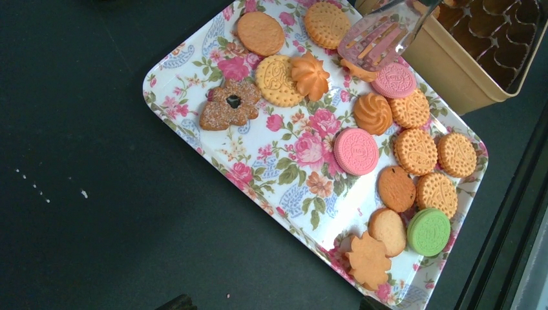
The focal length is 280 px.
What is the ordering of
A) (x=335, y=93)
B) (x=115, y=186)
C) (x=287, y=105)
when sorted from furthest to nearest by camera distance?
(x=335, y=93), (x=287, y=105), (x=115, y=186)

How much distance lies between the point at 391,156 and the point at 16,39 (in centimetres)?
31.6

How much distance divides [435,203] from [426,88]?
0.393 feet

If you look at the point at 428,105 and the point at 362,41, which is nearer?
the point at 362,41

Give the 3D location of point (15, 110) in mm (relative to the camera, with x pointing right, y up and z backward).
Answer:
(-174, 31, -186)

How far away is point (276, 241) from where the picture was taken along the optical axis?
225mm

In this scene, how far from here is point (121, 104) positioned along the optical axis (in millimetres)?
207

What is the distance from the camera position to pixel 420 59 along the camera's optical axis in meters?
0.28

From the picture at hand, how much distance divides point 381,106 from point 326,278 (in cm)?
16.3

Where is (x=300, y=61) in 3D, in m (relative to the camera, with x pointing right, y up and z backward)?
(0.021, 0.082, -0.242)

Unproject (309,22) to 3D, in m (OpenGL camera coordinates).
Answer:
(0.032, 0.126, -0.263)

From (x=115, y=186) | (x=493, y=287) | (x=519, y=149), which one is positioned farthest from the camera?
(x=519, y=149)

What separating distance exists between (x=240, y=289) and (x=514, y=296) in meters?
0.29

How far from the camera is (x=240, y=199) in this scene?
0.730 ft

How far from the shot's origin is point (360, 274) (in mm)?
222

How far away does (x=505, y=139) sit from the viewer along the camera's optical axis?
343 millimetres

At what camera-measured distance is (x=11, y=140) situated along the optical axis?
0.18 meters

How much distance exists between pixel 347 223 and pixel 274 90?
0.13 m

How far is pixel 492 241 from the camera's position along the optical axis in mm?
303

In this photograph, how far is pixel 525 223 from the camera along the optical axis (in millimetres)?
324

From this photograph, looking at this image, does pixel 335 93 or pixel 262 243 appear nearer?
pixel 262 243

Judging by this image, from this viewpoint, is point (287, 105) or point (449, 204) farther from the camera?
point (449, 204)

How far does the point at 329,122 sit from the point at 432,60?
0.12 m
